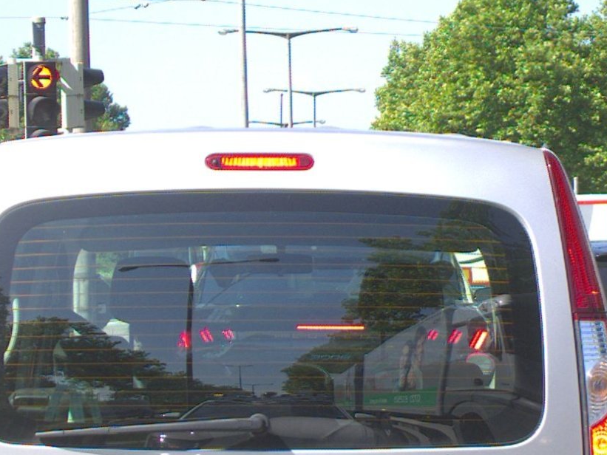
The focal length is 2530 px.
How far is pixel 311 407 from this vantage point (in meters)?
5.27

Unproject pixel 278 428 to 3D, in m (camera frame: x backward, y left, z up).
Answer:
(-5.32, 0.05, -0.42)

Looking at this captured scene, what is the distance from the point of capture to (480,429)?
17.5 feet

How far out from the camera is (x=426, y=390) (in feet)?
20.7

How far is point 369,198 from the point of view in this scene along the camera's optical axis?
5410 millimetres

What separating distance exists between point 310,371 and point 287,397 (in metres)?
0.66

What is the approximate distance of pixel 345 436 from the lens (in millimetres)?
5246

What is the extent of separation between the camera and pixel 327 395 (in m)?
5.78

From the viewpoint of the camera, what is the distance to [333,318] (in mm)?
5382

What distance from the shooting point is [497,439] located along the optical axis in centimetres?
543

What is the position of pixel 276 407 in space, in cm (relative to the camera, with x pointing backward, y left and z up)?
(-533, 6, -38)

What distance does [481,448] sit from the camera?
5.38m

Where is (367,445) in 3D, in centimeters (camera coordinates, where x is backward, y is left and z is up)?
(-528, -13, -45)
